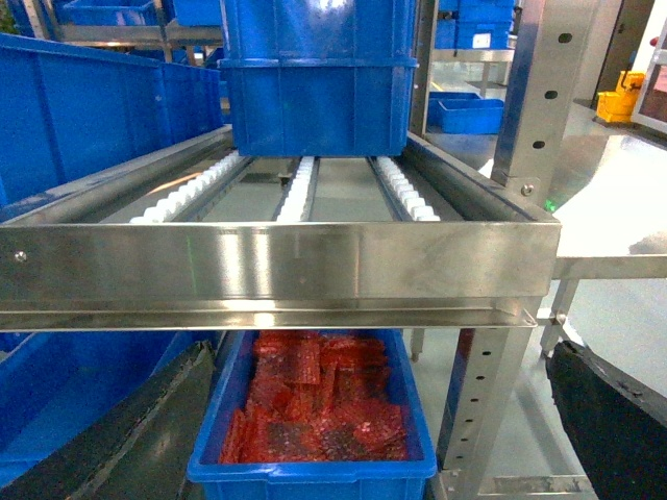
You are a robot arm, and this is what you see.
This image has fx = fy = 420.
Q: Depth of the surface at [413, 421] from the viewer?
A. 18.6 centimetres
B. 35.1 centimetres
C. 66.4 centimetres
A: C. 66.4 centimetres
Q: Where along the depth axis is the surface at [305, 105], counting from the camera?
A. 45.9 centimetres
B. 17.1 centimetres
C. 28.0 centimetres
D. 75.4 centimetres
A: D. 75.4 centimetres
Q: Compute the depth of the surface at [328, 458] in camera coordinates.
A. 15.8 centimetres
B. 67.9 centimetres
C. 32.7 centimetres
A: B. 67.9 centimetres
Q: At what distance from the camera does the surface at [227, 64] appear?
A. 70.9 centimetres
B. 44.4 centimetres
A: A. 70.9 centimetres
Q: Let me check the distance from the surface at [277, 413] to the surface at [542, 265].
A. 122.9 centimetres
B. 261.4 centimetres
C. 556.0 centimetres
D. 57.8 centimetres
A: D. 57.8 centimetres
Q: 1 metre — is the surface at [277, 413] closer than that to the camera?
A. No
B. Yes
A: B. Yes
